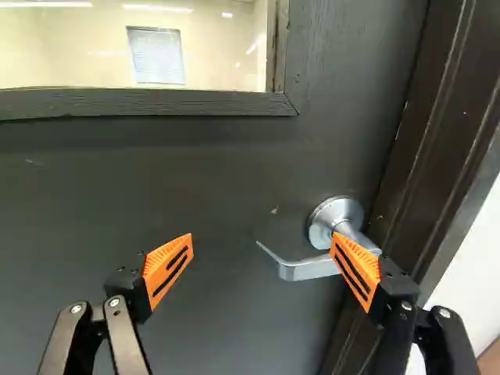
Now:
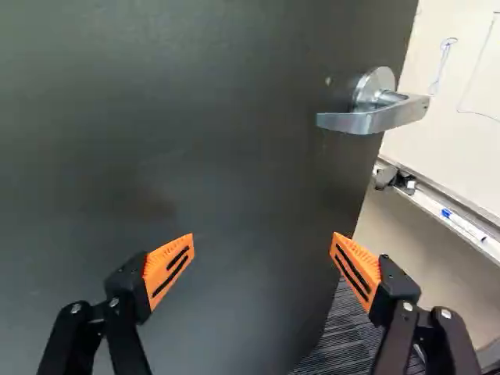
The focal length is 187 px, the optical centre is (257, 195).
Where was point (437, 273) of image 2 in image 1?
hidden
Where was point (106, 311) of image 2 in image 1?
on the gripper
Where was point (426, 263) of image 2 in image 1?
hidden
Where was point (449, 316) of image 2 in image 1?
on the gripper
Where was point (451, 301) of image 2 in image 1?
hidden
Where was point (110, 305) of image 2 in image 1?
on the gripper
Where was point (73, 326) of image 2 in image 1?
on the gripper
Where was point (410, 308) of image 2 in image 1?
on the gripper
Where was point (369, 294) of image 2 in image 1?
on the gripper
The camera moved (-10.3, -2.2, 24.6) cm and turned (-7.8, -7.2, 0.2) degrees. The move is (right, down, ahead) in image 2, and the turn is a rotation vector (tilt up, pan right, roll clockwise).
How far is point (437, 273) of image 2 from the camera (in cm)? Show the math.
In image 1: hidden, so can't triangulate
Depth by eye ≈ 73.2 cm
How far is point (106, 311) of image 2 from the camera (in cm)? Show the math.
In image 1: it moves with the camera, so can't triangulate
Depth by eye ≈ 9.6 cm
